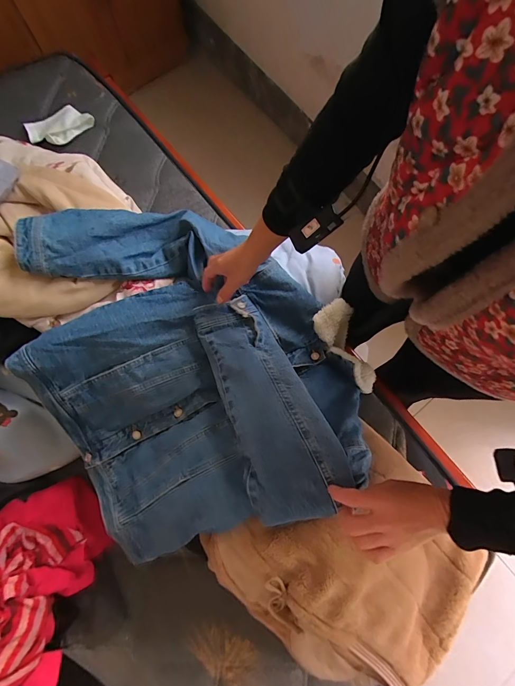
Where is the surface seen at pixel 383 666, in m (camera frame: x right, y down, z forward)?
(0.192, 0.496, 0.485)

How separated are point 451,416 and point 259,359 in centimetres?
102.0

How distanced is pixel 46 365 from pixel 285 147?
1.488 metres

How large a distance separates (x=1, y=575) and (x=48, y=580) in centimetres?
8.2

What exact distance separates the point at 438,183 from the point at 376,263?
0.937 feet

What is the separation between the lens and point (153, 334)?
1.955 ft

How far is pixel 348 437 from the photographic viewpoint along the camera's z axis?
0.530m

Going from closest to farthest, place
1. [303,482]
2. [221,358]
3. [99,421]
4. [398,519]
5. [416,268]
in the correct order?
[416,268] → [398,519] → [303,482] → [221,358] → [99,421]

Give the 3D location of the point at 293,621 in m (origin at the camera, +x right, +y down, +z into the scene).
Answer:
(0.056, 0.436, 0.496)

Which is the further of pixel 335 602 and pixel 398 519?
pixel 335 602

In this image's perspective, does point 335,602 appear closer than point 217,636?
Yes

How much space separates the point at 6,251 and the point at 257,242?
0.485 metres

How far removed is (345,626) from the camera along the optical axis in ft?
1.572

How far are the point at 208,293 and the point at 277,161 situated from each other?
124.6 centimetres

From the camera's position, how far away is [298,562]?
48.2cm

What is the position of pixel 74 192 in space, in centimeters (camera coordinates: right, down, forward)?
(-37.9, -31.2, 65.8)

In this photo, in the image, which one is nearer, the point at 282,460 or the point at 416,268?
the point at 416,268

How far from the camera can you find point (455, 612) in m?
0.515

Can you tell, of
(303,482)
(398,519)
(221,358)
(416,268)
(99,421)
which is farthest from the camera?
(99,421)

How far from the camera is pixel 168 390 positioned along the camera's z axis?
0.594 metres

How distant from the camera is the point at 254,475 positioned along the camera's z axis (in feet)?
1.482

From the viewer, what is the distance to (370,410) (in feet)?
2.465

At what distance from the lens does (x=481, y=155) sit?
6.83 inches
